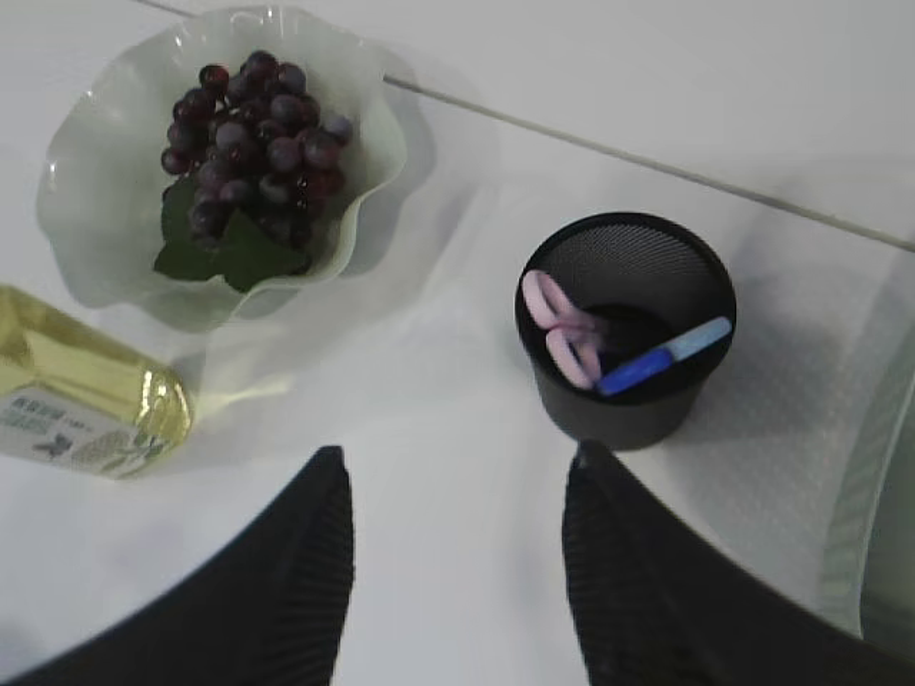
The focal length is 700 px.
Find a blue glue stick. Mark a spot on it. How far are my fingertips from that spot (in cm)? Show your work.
Where the fingertips would meet: pixel (454, 463), depth ≈ 12.1 cm
Blue glue stick: pixel (662, 355), depth ≈ 24.9 cm
Ahead = object depth - fingertip depth = 24.9 - 12.1 = 12.8 cm
Right of the fingertips ≈ 7.3 cm
Down from the fingertips ≈ -1.2 cm
Distance = √(ahead² + right² + down²) = √(12.8² + 7.3² + (-1.2)²) = 14.8 cm
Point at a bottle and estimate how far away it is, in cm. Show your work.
Location: (87, 406)
Edge pixels: (70, 467), (100, 333)
Size in pixels = √((100 - 70)² + (467 - 333)²) = 137 px
True size ≈ 6.6 cm
Depth = focal length × true size / size in pixels = 700 × 6.6 / 137 = 33.7 cm
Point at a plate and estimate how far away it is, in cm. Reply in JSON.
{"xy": [87, 186], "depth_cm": 43.1}
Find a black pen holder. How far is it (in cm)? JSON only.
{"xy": [628, 330], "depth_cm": 36.0}
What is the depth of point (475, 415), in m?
0.37
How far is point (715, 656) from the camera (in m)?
0.06
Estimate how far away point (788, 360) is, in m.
0.35
